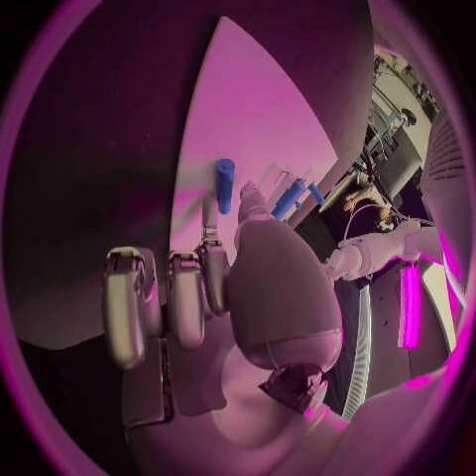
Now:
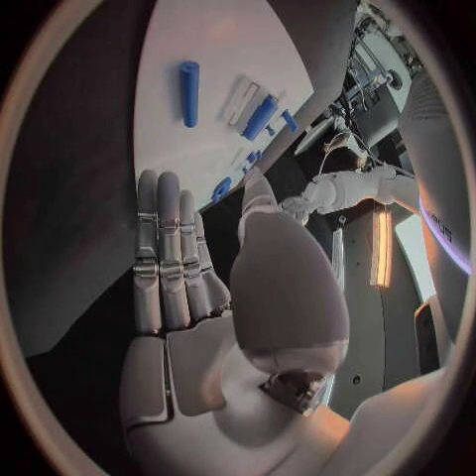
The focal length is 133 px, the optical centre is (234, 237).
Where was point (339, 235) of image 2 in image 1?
[365, 293]
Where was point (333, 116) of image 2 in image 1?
[355, 171]
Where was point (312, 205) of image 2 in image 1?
[338, 272]
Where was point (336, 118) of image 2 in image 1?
[358, 173]
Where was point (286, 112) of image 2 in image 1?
[311, 185]
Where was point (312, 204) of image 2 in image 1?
[338, 271]
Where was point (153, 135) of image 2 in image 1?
[189, 221]
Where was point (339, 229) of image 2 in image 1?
[366, 286]
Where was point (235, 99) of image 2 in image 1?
[266, 187]
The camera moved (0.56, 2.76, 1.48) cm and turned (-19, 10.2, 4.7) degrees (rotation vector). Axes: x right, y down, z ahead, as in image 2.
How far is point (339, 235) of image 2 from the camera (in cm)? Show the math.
In image 1: (365, 293)
Lens distortion: too large to triangulate
Estimated depth ≈ 261.1 cm
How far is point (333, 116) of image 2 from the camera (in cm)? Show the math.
In image 1: (355, 171)
Lens distortion: too large to triangulate
Estimated depth ≈ 102.5 cm
